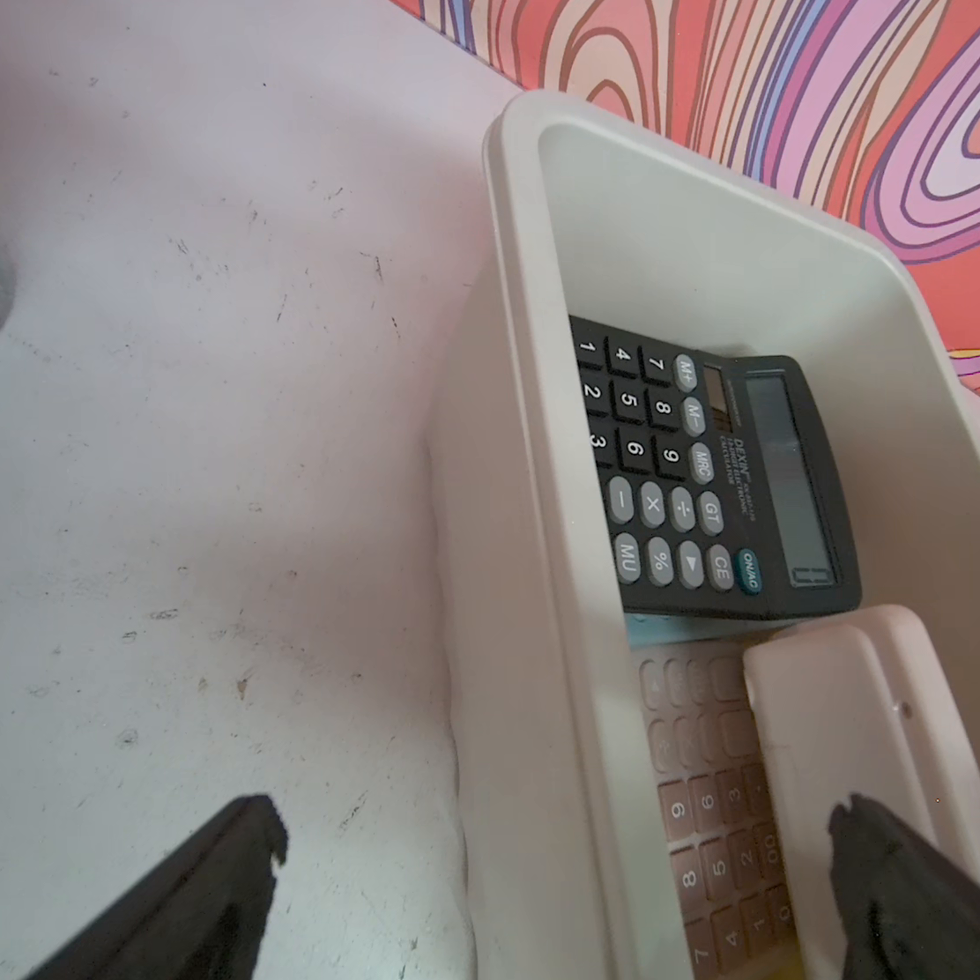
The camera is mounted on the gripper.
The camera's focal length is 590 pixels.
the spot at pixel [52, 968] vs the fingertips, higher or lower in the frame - lower
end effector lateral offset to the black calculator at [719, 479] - right by 7.2 cm
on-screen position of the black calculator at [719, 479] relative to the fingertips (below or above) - above
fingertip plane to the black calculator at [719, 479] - 16.4 cm
